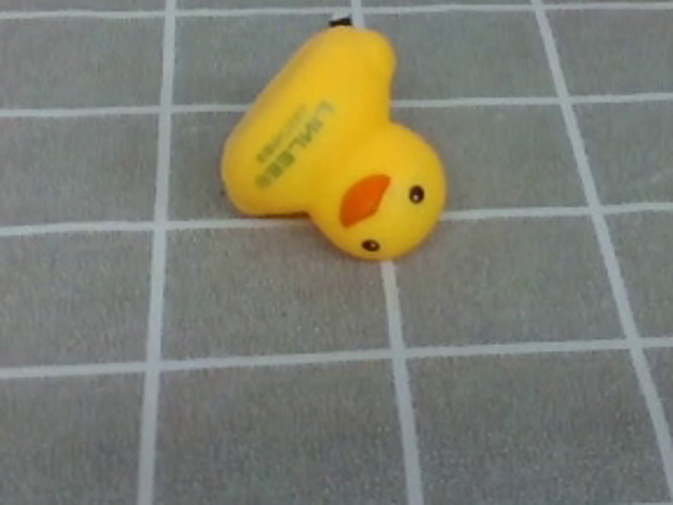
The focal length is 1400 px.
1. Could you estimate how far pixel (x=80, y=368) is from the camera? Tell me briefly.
Looks like 0.302 meters.
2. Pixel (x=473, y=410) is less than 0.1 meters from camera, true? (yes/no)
no
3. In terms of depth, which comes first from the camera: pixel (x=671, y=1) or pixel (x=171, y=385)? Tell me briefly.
Pixel (x=171, y=385), I think.
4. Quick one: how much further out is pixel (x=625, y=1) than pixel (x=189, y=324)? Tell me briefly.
About 0.087 meters.
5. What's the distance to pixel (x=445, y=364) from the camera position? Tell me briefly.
Looks like 0.304 meters.
